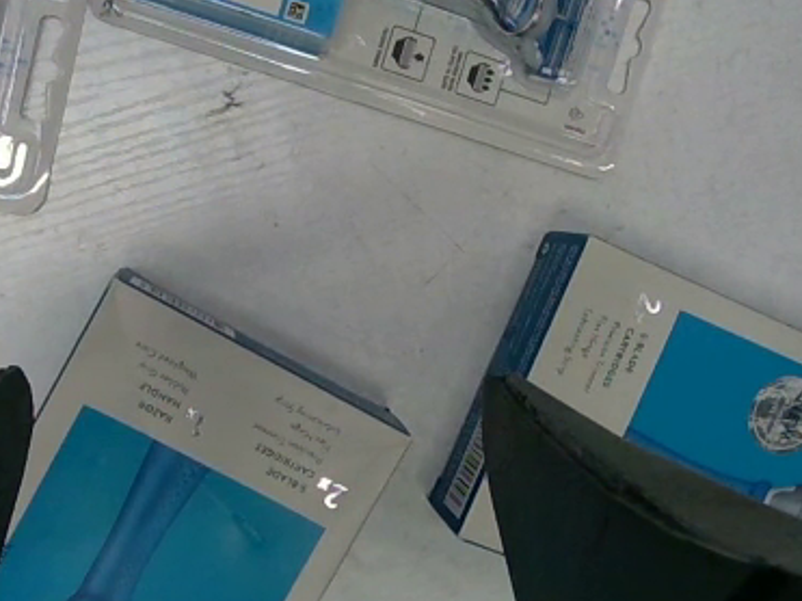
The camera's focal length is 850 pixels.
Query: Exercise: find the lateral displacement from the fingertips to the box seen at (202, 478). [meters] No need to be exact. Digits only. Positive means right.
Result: -0.02
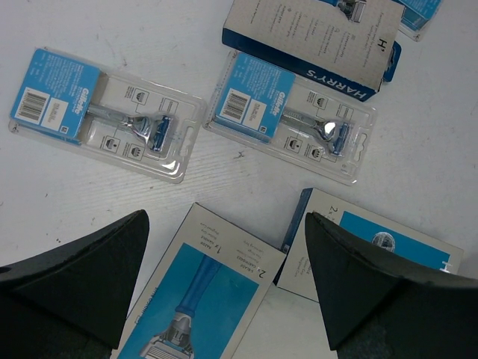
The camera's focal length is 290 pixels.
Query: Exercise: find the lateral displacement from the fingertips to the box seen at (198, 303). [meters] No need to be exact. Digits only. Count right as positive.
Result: -0.03
